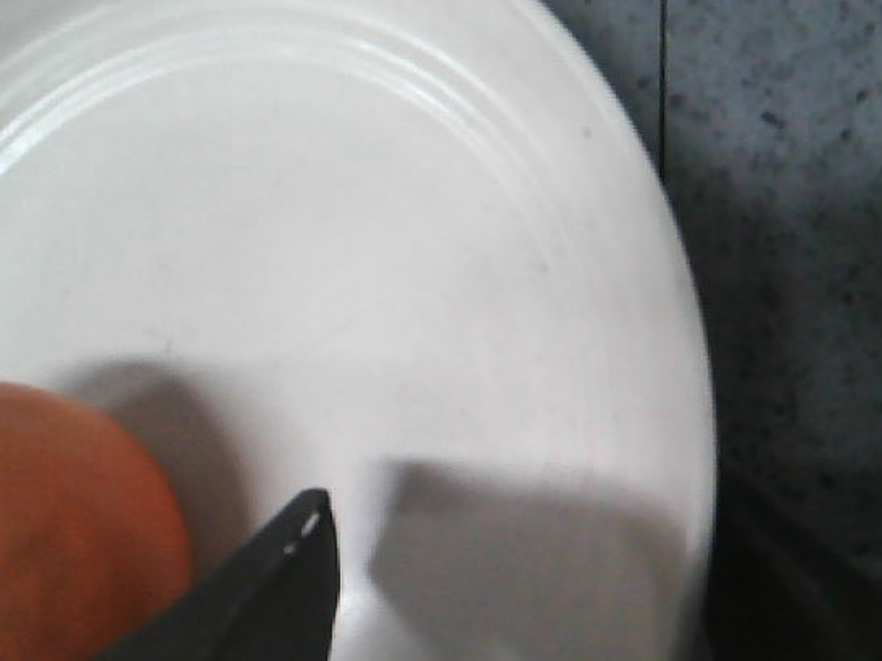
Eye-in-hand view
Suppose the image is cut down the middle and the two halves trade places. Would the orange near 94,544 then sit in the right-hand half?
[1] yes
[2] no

[1] yes

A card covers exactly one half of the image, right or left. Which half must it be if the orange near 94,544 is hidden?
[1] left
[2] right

[1] left

